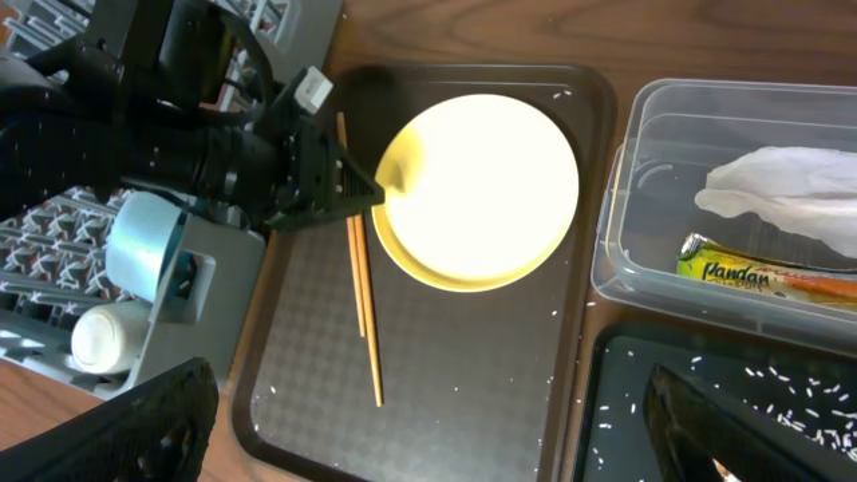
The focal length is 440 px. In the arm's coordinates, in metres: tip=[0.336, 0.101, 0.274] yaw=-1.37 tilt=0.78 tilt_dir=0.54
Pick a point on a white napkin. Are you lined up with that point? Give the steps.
White napkin: pixel (790, 185)
Where the gripper would land if it went straight down: (532, 379)
Gap right in the picture ≈ 0.186 m
Gap up in the picture ≈ 0.130 m
Picture right, in the arm's axes = (cos(yaw), sin(yaw)) = (cos(-1.37), sin(-1.37)) = (0.199, -0.980)
Picture up, in the arm's axes = (-sin(yaw), cos(yaw)) = (0.980, 0.199)
Move = gap right × picture right + gap up × picture up = 0.186 × (0.199, -0.980) + 0.130 × (0.980, 0.199) = (0.164, -0.156) m
New position = tip + move = (0.336, 0.101) + (0.164, -0.156) = (0.500, -0.055) m
Distance to move = √(0.164² + (-0.156)²) = 0.226 m
Lined up (within 0.02 m)? 0.226 ≥ 0.02, so no
